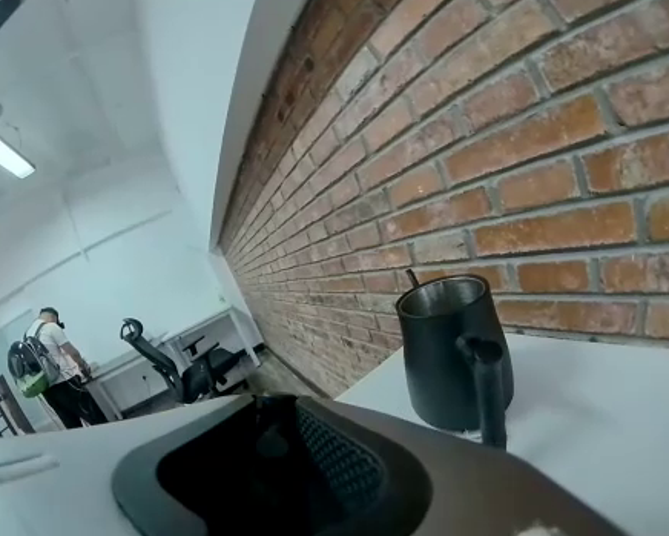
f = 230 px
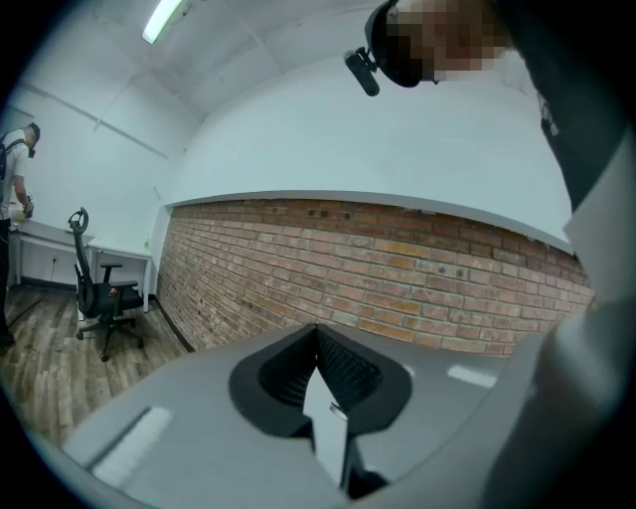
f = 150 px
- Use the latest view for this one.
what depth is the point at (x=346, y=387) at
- That's 0.2 ft.
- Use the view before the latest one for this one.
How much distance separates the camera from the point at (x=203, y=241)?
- Roughly 7.5 ft from the viewpoint.
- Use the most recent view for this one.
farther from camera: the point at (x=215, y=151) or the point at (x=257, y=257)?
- The point at (x=215, y=151) is further.
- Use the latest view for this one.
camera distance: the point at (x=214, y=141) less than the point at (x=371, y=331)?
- No
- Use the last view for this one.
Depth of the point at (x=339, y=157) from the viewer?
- 2.0 ft, roughly.
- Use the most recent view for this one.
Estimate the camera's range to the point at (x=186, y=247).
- Estimated at 4.1 ft.
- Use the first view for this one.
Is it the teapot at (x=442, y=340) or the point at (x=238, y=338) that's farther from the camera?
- My answer is the point at (x=238, y=338).
